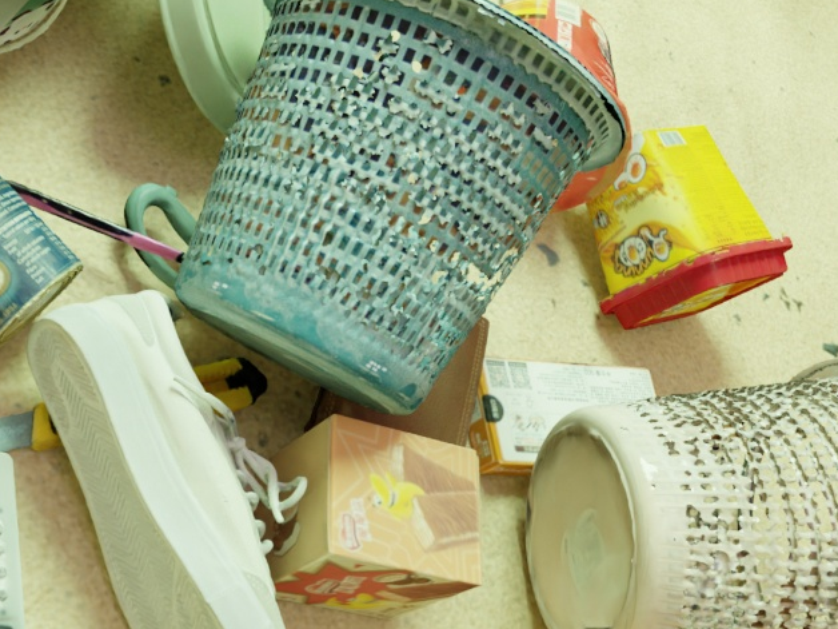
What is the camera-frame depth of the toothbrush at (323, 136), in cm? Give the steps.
Opposite edges: (319, 41), (318, 239)
Physical size parallel to the image plane ≈ 13.6 cm
Size in the image = √((319 − 318)² + (239 − 41)²) = 198 px
Focal length ≈ 1220 px
Distance = focal length × physical size ÷ size in the image = 1220 × 13.6 ÷ 198 = 83.8 cm
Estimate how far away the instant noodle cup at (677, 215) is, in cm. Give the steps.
Opposite edges: (594, 240), (789, 240)
Physical size parallel to the image plane ≈ 14.3 cm
Size in the image = 789 − 594 = 195 px
Distance = focal length × physical size ÷ size in the image = 1220 × 14.3 ÷ 195 = 89.5 cm
